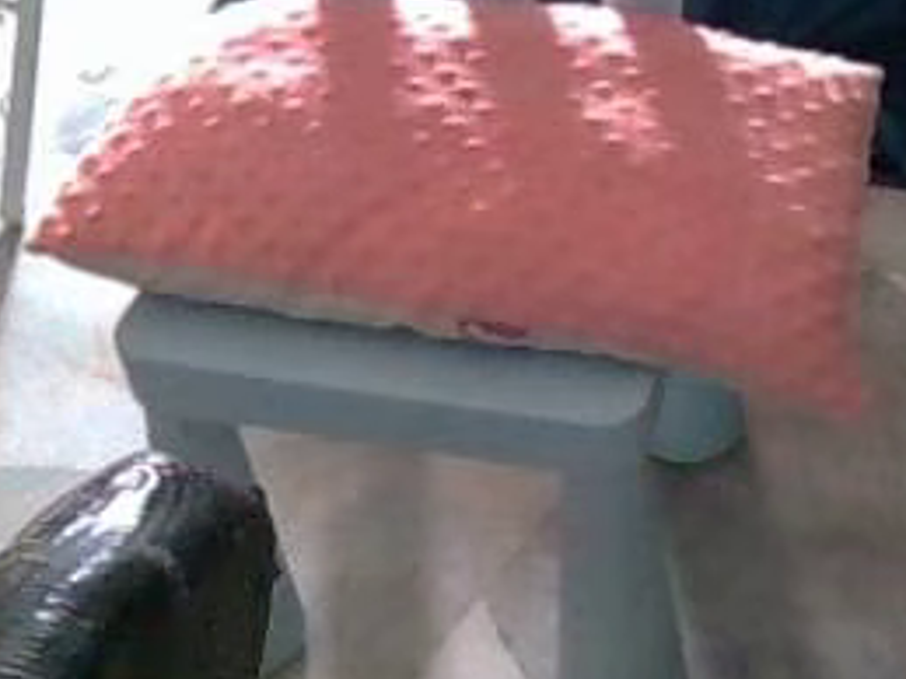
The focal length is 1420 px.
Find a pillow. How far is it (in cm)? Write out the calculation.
Location: (533, 173)
Endpoints: (132, 105), (859, 233)
Size in pixels = √((859 - 132)² + (233 - 105)²) = 738 px
True size ≈ 38.1 cm
Depth = focal length × true size / size in pixels = 1420 × 38.1 / 738 = 73.3 cm
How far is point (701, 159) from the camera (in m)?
0.709
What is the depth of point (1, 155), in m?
1.271
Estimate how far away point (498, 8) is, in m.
0.796
